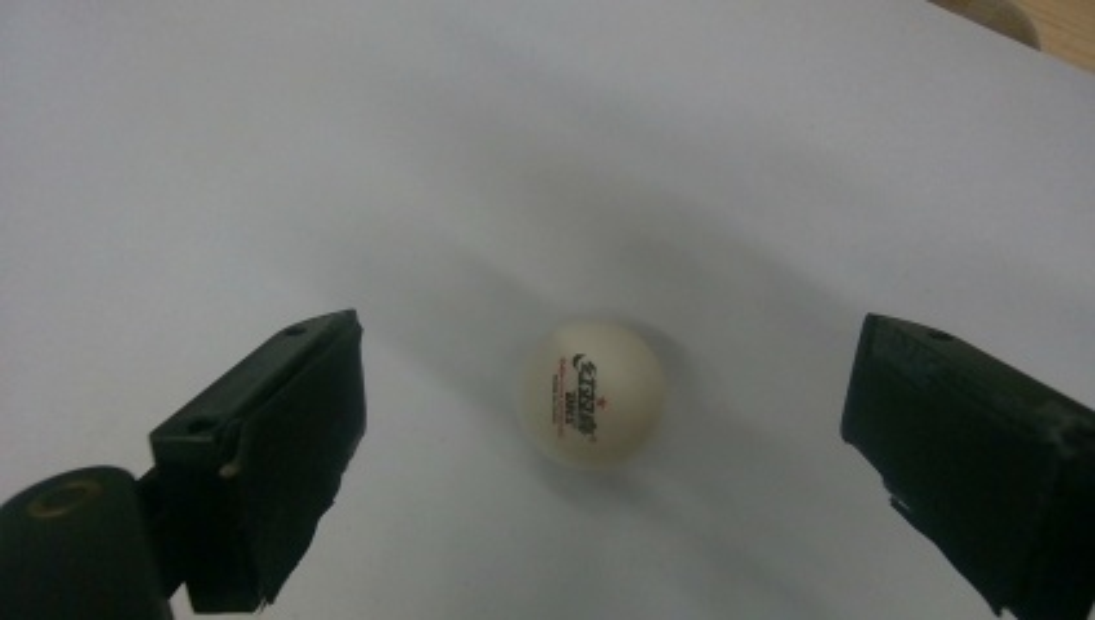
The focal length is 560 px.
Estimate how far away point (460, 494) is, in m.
0.167
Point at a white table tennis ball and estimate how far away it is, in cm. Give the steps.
Pixel: (595, 381)
Opposite edges: (579, 466), (607, 324)
Apparent span = sqrt((607 - 579)^2 + (466 - 324)^2) = 145 px
Physical span: about 3.6 cm
Distance from the camera = focal length * physical span / apparent span = 560 * 3.6 / 145 = 13.9 cm
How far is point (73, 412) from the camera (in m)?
0.175
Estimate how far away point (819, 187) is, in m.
0.186
